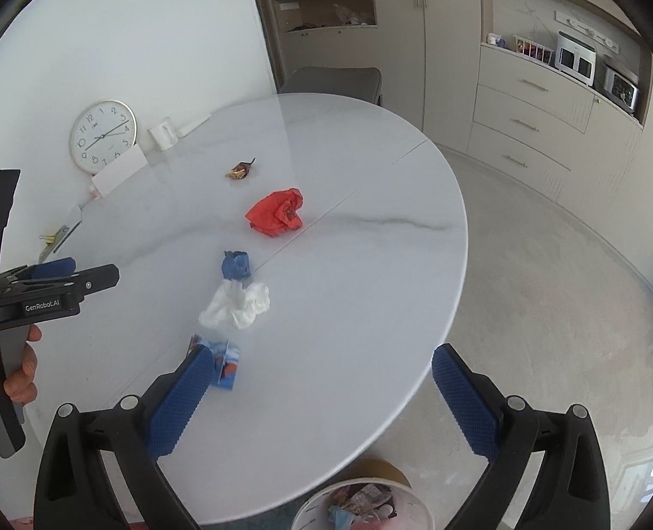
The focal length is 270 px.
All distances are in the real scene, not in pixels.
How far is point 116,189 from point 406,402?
0.916m

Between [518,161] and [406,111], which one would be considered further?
[406,111]

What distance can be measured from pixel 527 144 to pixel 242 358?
6.477 feet

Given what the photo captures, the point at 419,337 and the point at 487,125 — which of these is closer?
the point at 419,337

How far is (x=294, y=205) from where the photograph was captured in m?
0.352

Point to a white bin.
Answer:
(363, 516)

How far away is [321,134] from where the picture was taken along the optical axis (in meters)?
0.571

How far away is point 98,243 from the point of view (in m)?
0.461

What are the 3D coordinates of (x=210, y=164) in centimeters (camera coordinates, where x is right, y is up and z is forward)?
(-27.4, 24.0, 55.9)

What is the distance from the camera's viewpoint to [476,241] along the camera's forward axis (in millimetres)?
1251

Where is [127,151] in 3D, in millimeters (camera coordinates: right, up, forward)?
(-612, 360, 596)

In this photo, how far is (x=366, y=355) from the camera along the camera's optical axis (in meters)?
0.262

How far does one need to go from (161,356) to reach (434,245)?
390 millimetres

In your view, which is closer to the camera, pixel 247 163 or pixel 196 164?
pixel 247 163

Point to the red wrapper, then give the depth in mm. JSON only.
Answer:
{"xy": [276, 213], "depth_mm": 349}

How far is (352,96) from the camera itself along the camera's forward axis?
73.1 centimetres

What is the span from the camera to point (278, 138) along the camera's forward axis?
588 mm

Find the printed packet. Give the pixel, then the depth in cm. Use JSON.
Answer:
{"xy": [226, 361], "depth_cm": 26.2}

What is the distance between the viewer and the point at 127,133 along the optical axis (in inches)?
23.51

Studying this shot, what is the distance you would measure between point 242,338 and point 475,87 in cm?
194.7
